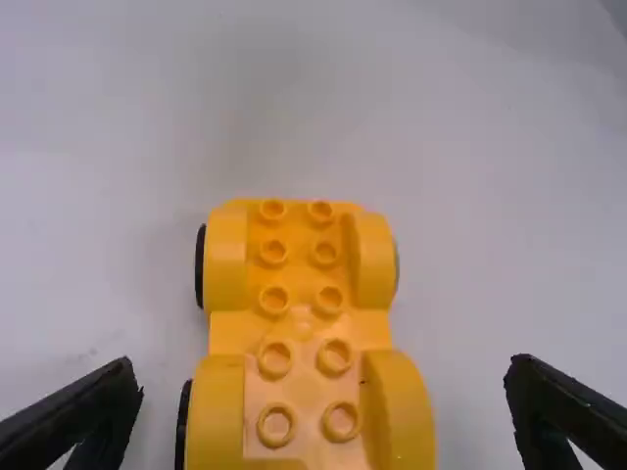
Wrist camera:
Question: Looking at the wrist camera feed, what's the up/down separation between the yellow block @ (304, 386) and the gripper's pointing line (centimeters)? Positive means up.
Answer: -0.4

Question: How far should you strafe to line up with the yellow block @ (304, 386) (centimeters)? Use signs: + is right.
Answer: -0.5

